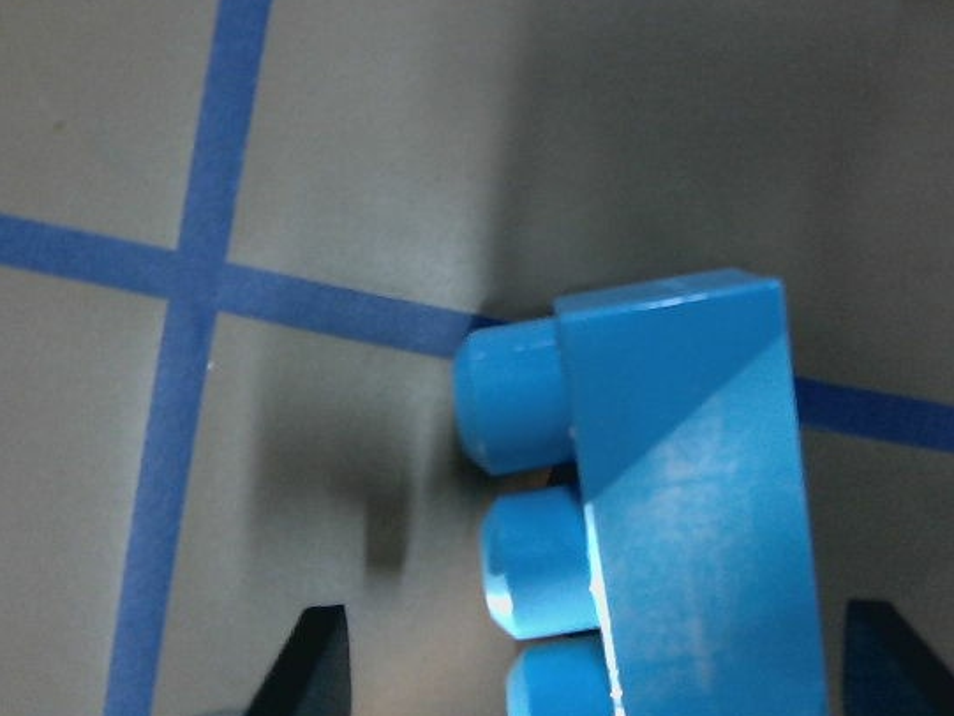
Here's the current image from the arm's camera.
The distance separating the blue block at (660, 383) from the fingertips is 0.06 m.
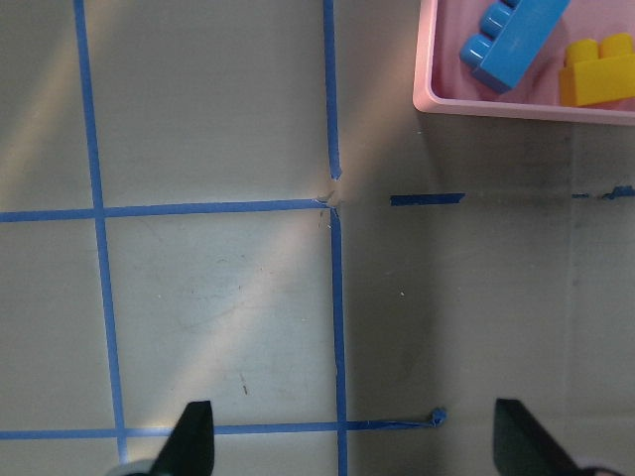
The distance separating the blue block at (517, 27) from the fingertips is 0.38 m.
